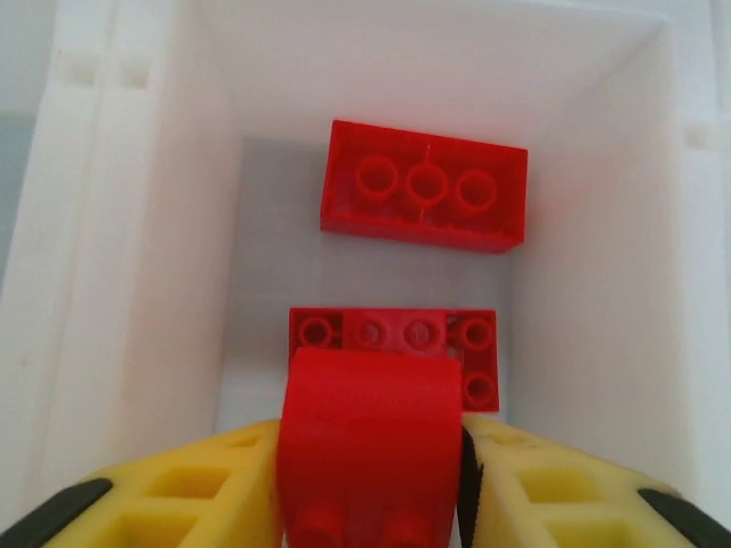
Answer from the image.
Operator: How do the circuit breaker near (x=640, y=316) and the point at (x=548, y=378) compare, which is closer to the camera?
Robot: not in the image
